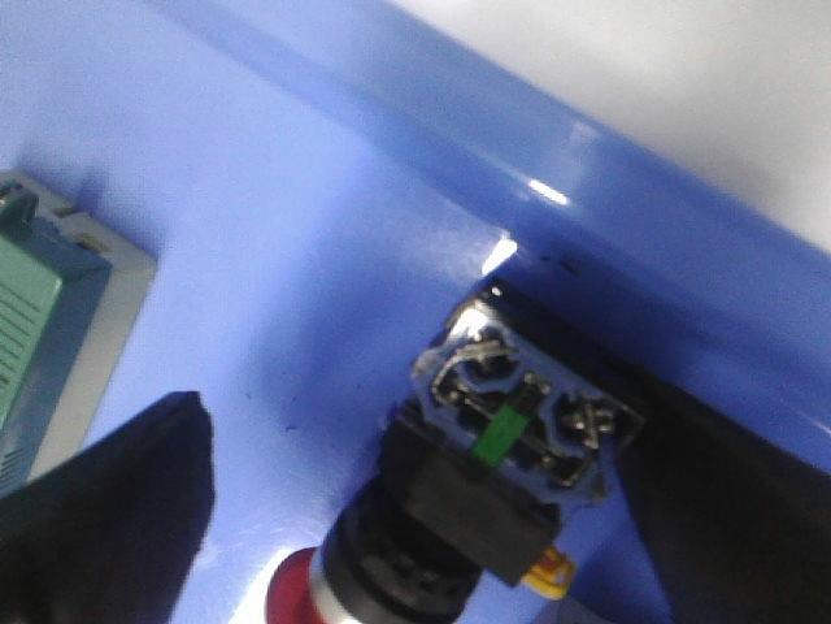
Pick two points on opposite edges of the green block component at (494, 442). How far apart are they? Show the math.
Real size ~ 1.1 cm
Opposite edges: (481, 462), (518, 411)
Size in pixels = sqrt((518 - 481)**2 + (462 - 411)**2) = 63 px
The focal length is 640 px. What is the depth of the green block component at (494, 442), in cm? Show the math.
Depth = focal length * real size / size in pixels = 640 * 1.1 / 63 = 11.2 cm
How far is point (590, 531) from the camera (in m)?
0.134
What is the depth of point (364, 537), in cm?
11.4
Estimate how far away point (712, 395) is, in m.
0.123
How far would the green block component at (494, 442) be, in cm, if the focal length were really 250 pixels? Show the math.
Depth = focal length * real size / size in pixels = 250 * 1.1 / 63 = 4.4 cm
